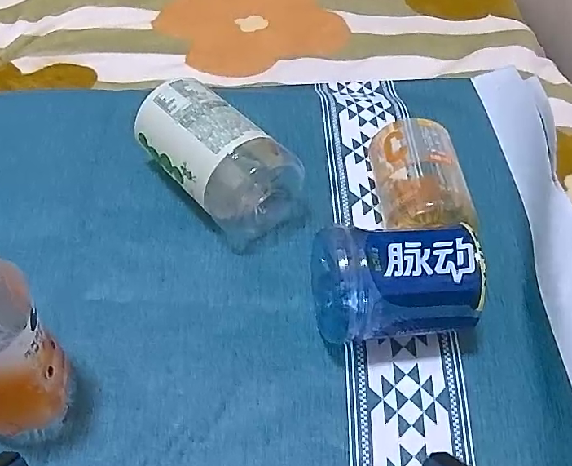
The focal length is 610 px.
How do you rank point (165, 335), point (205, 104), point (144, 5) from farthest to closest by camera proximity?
point (144, 5), point (205, 104), point (165, 335)

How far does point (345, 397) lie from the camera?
1.054 feet

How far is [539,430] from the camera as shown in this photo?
0.301 metres

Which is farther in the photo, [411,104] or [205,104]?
[411,104]

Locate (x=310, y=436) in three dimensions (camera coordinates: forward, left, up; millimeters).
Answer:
(302, -14, -104)

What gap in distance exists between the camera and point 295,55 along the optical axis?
2.690 ft

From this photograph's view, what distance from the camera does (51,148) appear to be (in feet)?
1.433

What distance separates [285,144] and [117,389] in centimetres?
22.7

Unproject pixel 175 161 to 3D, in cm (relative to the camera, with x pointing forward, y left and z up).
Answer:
(38.5, 7.0, 4.6)

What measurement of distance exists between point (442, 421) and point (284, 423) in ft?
0.289

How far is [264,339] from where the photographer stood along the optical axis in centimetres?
34.0

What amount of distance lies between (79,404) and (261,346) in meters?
0.107

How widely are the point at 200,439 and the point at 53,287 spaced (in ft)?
0.455

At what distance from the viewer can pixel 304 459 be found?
0.293 meters

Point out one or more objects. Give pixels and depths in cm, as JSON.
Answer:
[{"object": "blue cup", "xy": [398, 284], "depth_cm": 31.2}, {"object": "amber cup", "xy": [421, 172], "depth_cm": 37.1}, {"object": "teal cloth", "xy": [211, 343], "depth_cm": 33.6}]

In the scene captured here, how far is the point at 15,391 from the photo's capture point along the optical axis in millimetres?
256

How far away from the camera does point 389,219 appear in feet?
1.225

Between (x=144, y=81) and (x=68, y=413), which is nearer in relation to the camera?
(x=68, y=413)
